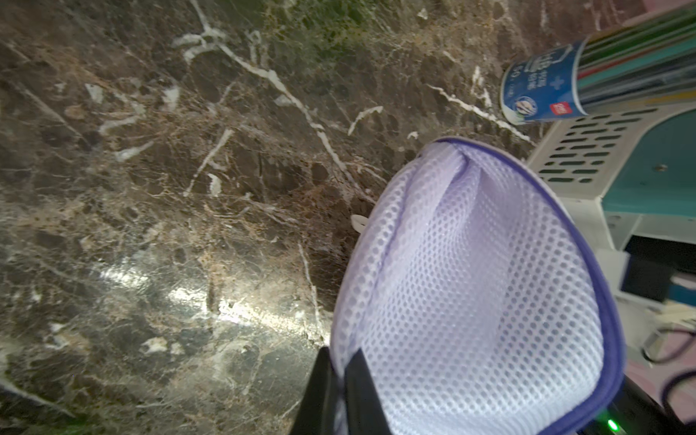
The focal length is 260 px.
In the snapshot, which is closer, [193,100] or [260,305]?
[193,100]

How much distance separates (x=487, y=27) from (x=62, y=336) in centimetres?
43.7

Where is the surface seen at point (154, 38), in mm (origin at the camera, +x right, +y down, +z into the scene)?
(-123, -107, 158)

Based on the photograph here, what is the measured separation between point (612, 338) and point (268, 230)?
0.20 m

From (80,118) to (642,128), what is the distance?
1.546ft

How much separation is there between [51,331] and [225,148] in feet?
0.51

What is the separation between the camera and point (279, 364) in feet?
0.76

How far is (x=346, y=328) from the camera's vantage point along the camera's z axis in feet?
0.27

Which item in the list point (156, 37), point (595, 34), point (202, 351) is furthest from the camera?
point (595, 34)

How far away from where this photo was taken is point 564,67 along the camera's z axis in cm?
23.9

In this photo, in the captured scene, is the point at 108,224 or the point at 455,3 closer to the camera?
the point at 108,224

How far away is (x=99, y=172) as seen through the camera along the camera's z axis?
157 millimetres

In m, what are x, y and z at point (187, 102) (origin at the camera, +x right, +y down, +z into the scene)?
(-0.110, -0.073, 0.171)

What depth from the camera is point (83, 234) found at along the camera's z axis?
0.16 m

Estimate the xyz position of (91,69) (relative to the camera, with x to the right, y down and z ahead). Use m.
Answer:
(-0.154, -0.083, 0.148)

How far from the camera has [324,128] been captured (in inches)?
8.46

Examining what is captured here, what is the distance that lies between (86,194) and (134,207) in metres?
0.03

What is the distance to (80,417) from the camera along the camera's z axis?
0.17 m

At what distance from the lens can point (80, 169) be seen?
15.3 cm

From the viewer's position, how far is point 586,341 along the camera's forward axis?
0.332ft

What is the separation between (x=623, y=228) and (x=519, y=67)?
20.1 cm

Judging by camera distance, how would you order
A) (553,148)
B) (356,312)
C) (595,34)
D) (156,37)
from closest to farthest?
(356,312), (156,37), (595,34), (553,148)

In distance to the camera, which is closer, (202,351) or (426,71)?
(202,351)
